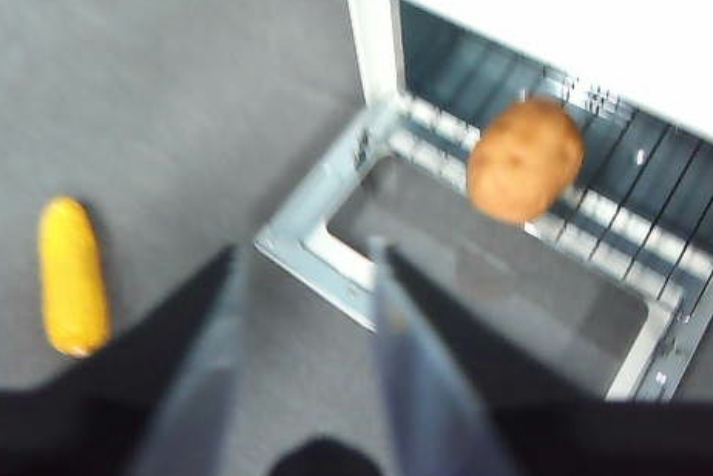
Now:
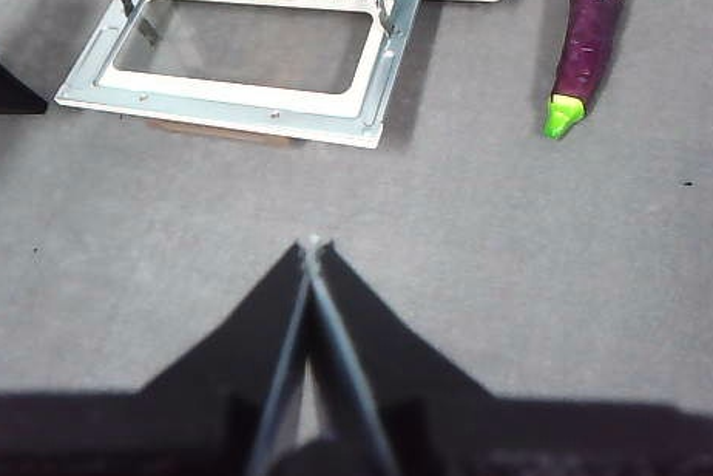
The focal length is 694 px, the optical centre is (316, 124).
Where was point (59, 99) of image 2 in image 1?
[258, 244]
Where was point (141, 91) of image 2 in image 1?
[352, 281]
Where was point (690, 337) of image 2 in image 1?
out of view
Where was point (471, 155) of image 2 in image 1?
out of view
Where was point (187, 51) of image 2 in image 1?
[401, 216]
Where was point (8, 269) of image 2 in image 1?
hidden
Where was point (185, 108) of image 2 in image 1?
hidden
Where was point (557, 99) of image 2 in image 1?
out of view
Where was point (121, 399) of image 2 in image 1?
on the gripper
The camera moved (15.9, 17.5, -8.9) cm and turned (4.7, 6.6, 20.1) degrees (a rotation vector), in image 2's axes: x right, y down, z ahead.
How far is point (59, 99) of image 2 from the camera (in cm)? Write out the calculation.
Same point in image 1: (258, 244)
Lens distortion: small
Without the rotation = (258, 244) rotated by (-4.7, -6.6, -20.1) degrees = (233, 332)
Disparity in y = 332 - 99 = 233 px
Pixels from centre = 332 - 124 = 208 px
Depth = (focal length * move down - pixels from centre * move ahead) / disparity = (694 * 17.5 - 208 * (-8.9)) / 233 = (12145 - (-1851.2)) / 233 = 13996.2 / 233 = 60.1 cm
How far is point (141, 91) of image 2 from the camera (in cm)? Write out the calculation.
Same point in image 1: (352, 281)
Lens distortion: small
Without the rotation = (352, 281) rotated by (-4.7, -6.6, -20.1) degrees = (336, 332)
Disparity in y = 332 - 91 = 241 px
Pixels from centre = 332 - 124 = 208 px
Depth = (focal length * move down - pixels from centre * move ahead) / disparity = (694 * 17.5 - 208 * (-8.9)) / 241 = (12145 - (-1851.2)) / 241 = 13996.2 / 241 = 58.1 cm
